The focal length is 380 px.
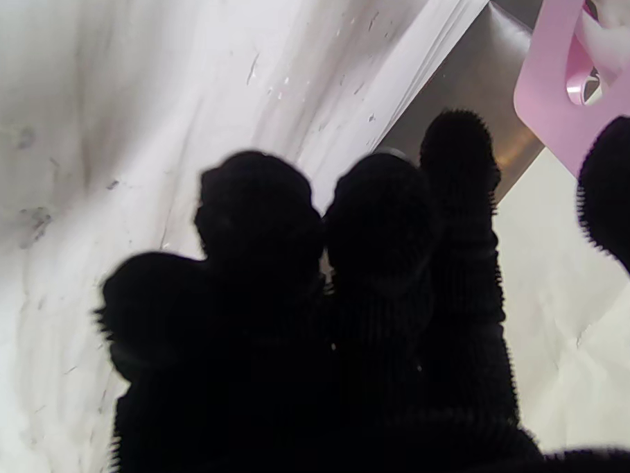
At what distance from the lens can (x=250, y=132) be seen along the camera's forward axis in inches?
9.24

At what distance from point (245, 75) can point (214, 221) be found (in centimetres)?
13.6

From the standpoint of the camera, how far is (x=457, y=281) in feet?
0.33

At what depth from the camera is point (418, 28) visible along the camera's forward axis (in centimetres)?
35.1

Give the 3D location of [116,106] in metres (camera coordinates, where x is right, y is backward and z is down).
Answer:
(-0.073, -0.149, -0.048)

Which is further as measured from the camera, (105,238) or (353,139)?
(353,139)

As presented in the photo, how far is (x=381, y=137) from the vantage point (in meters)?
0.52

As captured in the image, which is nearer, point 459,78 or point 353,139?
point 353,139

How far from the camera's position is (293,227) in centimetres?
8.3

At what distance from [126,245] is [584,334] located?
0.52 m

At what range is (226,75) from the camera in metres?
0.18

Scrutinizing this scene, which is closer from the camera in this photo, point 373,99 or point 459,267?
point 459,267

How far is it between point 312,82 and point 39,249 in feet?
0.58

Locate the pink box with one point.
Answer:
[617, 72]

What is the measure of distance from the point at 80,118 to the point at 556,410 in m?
0.56

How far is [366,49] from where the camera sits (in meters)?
0.29

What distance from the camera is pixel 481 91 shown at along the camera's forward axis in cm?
50.5

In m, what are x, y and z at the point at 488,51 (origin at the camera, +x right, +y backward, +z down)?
(0.246, -0.506, -0.261)
